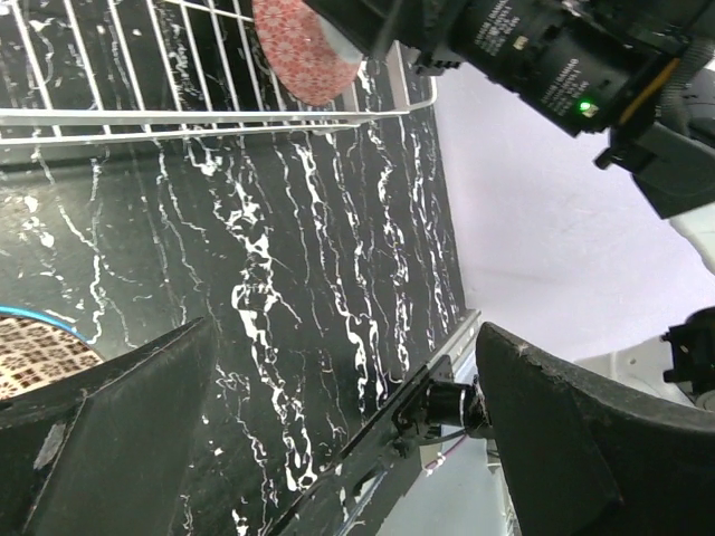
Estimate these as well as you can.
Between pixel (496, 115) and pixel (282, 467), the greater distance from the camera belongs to pixel (496, 115).
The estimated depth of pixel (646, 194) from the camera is 27.8 centimeters.
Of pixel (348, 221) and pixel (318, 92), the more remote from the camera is pixel (348, 221).
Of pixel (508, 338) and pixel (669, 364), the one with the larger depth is pixel (669, 364).
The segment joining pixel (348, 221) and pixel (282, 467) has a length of 27.1 centimeters.
